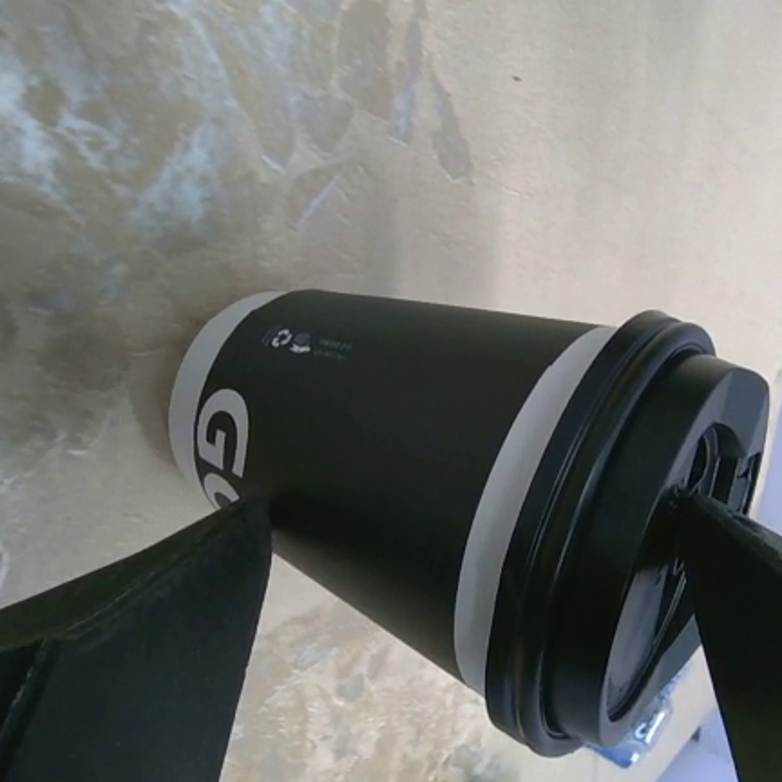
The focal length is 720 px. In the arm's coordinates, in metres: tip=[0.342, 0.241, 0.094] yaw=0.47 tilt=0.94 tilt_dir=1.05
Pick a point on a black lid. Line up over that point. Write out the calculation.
Black lid: at (594, 627)
Going straight down, the gripper lands at: (474, 511)
Error right in the image ≈ -0.021 m (measured in the arm's xy plane; from this camera angle, the point appears right of the landing spot)
Error up in the image ≈ 0.005 m (measured in the arm's xy plane; from this camera angle, the point appears below the landing spot)
Image right, in the arm's axes = (cos(yaw), sin(yaw)) = (cos(0.47), sin(0.47)) = (0.892, 0.453)
Image up, in the arm's axes = (-sin(yaw), cos(yaw)) = (-0.453, 0.892)
Move = error right × image right + error up × image up = -0.021 × (0.892, 0.453) + 0.005 × (-0.453, 0.892) = (-0.021, -0.005) m
Target = tip + move = (0.342, 0.241) + (-0.021, -0.005) = (0.321, 0.236) m
Distance to move = √((-0.021)² + (-0.005)²) = 0.022 m
Lined up already (within 0.02 m)? 0.022 ≥ 0.02, so no
